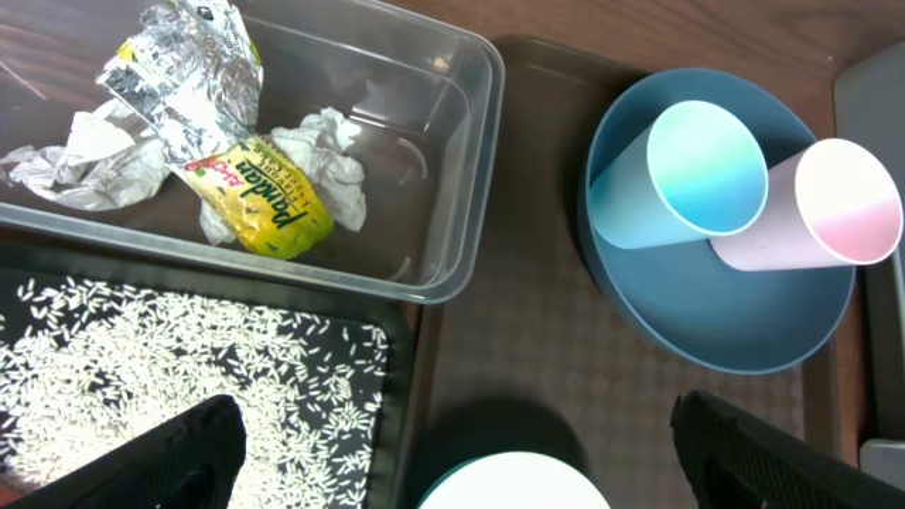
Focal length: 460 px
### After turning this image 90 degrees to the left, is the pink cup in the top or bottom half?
top

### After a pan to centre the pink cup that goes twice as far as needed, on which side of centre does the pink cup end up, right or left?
left

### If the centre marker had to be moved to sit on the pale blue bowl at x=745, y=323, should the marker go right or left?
right

